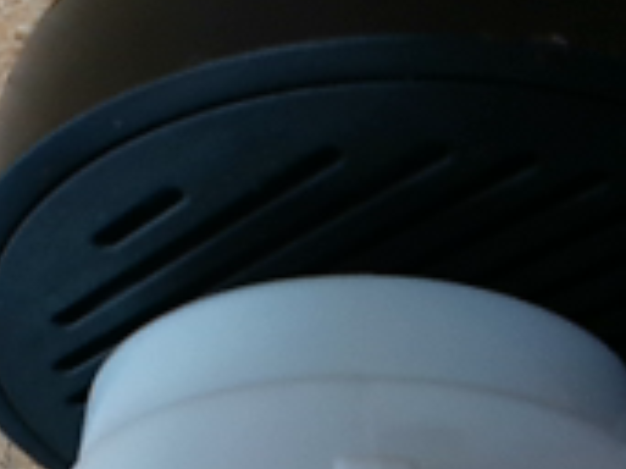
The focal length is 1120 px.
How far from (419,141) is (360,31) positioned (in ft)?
0.044

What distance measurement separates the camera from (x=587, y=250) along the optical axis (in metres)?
0.121

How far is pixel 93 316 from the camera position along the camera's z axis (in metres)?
0.136

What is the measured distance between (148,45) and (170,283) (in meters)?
0.031

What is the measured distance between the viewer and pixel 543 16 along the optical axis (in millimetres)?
103

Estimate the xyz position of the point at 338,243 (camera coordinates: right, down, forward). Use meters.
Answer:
(0.003, 0.001, 0.124)

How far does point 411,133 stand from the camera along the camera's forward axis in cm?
10.9

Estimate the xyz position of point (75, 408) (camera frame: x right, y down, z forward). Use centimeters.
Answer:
(-3.3, 2.4, 15.3)

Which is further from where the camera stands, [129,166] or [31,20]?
[31,20]

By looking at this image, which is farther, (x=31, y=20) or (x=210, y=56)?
(x=31, y=20)

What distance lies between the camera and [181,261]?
12.7 centimetres

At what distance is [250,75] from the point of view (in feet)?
0.347

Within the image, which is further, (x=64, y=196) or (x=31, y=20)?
(x=31, y=20)

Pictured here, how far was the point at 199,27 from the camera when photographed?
0.359 ft

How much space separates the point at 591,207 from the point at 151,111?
0.148 ft

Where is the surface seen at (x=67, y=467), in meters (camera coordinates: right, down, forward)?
(-0.037, 0.035, 0.166)

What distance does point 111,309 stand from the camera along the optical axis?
0.135m

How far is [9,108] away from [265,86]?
0.038 meters

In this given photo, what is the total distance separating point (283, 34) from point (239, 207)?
22 millimetres

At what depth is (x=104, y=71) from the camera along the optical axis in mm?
113
